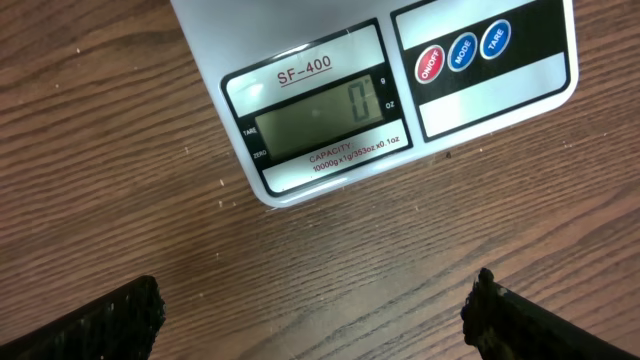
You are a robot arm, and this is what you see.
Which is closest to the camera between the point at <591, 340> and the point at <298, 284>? The point at <591, 340>
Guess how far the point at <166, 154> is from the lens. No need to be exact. 16 centimeters
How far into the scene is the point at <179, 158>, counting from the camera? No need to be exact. 16 centimeters
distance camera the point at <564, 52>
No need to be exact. 14 centimeters
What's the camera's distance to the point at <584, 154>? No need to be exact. 16 centimeters
